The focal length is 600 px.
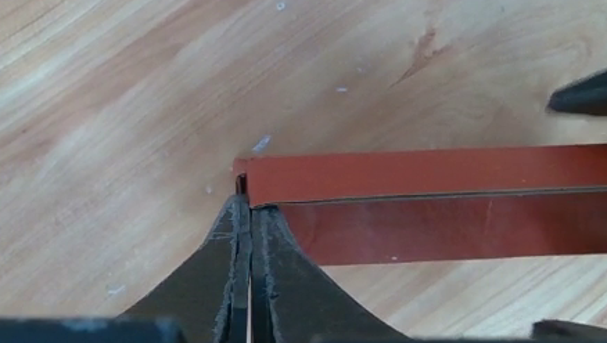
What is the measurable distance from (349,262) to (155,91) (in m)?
0.109

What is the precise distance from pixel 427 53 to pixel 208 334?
0.630 ft

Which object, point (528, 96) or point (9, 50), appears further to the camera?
point (528, 96)

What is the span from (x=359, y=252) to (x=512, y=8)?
0.469 feet

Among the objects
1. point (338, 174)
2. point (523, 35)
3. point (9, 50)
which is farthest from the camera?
point (523, 35)

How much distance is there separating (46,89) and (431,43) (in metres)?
0.150

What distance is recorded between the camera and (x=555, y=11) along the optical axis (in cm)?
24.8

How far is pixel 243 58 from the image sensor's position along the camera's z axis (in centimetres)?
22.8

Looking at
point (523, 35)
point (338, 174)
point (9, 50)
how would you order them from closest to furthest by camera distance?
point (338, 174) → point (9, 50) → point (523, 35)

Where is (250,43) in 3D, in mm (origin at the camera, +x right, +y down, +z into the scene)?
(-21, -49, 228)

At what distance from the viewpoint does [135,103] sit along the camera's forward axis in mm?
222

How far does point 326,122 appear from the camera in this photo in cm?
23.5

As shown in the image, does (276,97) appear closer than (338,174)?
No

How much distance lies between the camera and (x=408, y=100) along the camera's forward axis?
0.789 feet

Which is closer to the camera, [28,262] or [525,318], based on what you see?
[28,262]

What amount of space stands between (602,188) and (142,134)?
0.503 ft

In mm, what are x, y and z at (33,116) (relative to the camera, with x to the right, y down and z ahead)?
(-101, -20, 216)

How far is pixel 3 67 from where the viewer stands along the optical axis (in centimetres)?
21.2

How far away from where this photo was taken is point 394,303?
0.807ft

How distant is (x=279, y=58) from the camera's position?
23.0 centimetres

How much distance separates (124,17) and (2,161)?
0.071 metres

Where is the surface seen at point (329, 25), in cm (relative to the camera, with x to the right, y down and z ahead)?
(1.0, -5.7, 23.3)

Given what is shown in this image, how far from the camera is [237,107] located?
229 millimetres
